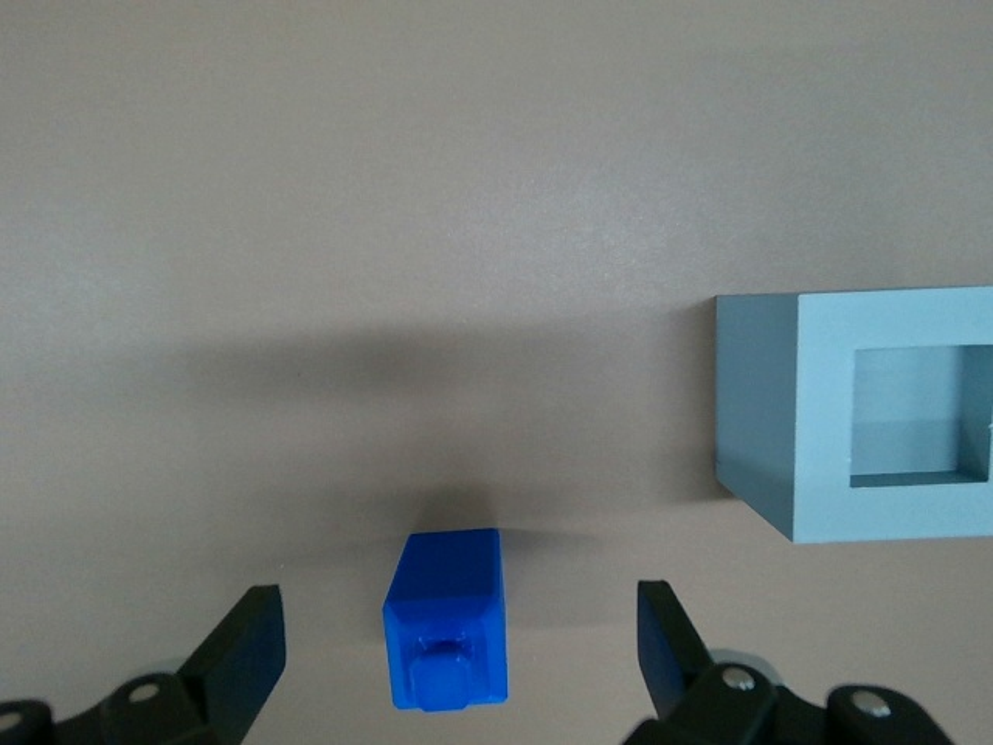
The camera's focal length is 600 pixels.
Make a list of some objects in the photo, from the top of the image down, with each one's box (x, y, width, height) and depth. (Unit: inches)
blue plastic block: [717, 287, 276, 255], 8.2 in
blue plastic block: [383, 529, 124, 182], 8.9 in

